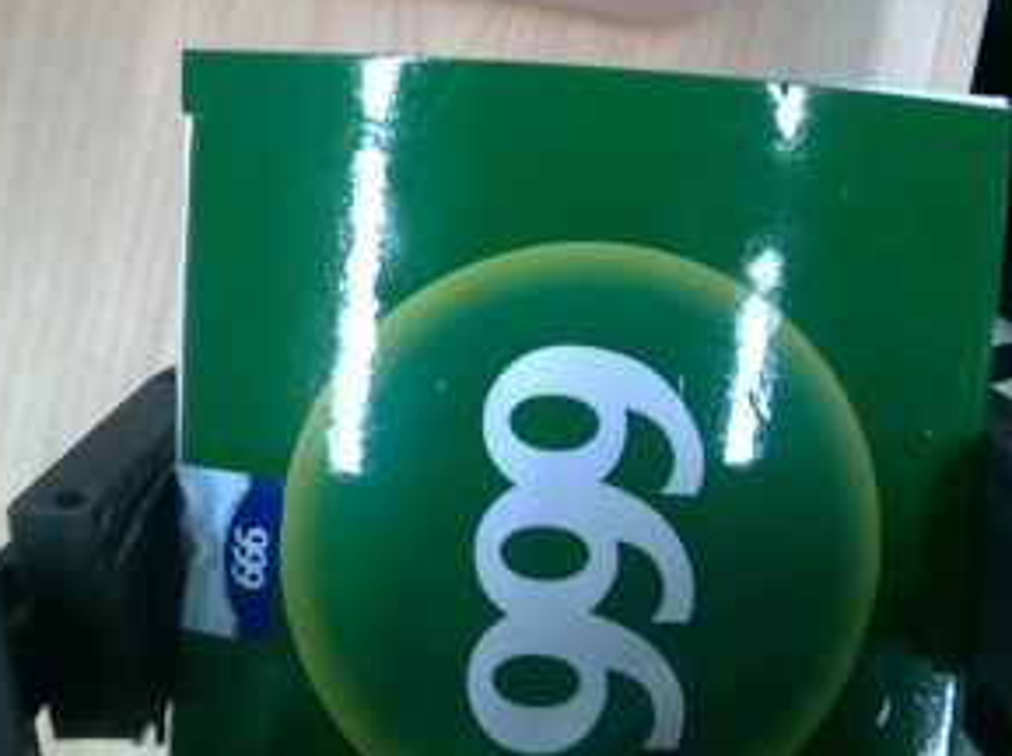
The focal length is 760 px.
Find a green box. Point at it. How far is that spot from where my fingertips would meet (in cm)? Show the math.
Where the fingertips would meet: pixel (534, 397), depth ≈ 11.4 cm
Green box: pixel (590, 299), depth ≈ 7.1 cm
Ahead = object depth − fingertip depth = 7.1 − 11.4 = -4.3 cm
Right of the fingertips ≈ 0.2 cm
Down from the fingertips ≈ -1.2 cm
Straight-line distance = √(ahead² + right² + down²) = √((-4.3)² + 0.2² + (-1.2)²) = 4.5 cm
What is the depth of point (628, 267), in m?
0.071
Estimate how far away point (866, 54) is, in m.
0.182
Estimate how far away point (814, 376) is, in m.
0.072
